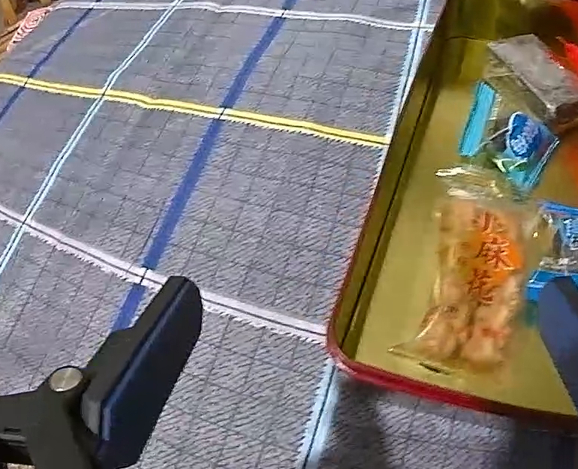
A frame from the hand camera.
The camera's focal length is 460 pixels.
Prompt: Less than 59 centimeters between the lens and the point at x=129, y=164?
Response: Yes.

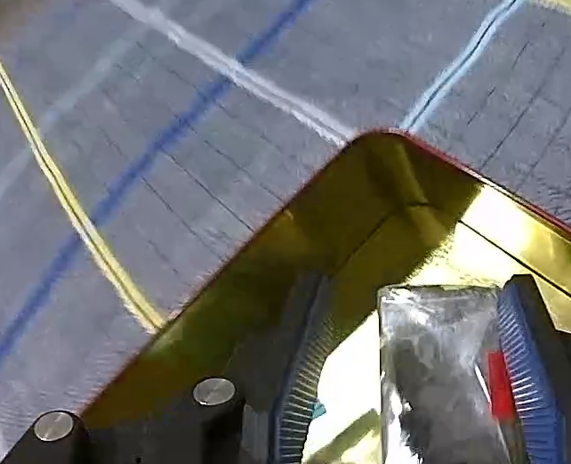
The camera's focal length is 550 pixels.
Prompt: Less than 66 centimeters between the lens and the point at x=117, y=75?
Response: Yes.

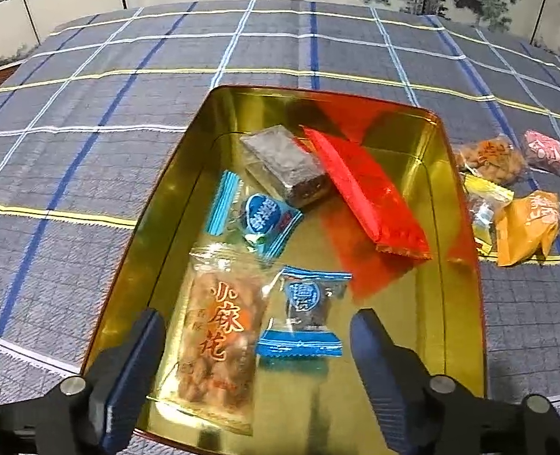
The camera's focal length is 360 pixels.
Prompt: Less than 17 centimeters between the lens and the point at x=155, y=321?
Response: Yes.

